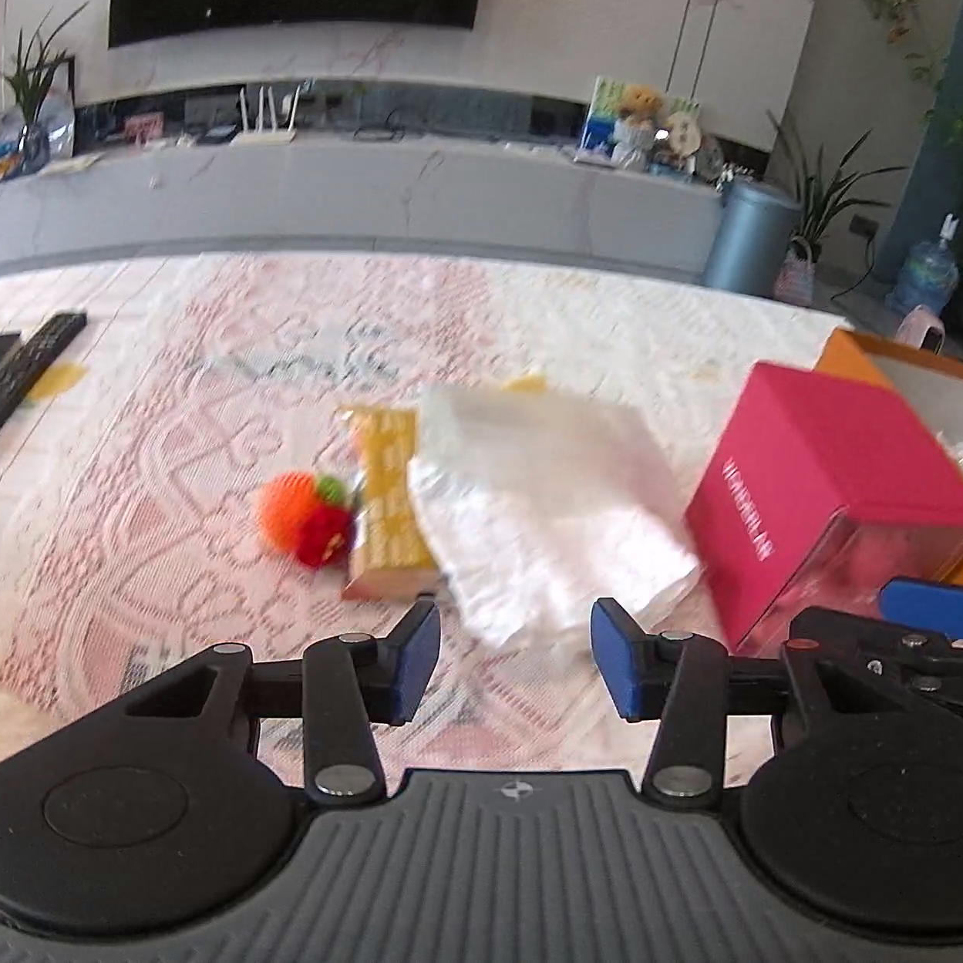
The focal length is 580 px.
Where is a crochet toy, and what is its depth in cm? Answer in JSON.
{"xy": [301, 512], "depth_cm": 25.8}
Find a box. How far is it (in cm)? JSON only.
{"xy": [828, 494], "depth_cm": 21.5}
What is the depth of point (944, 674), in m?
0.096
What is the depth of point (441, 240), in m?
1.623
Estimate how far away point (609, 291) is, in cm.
58.0
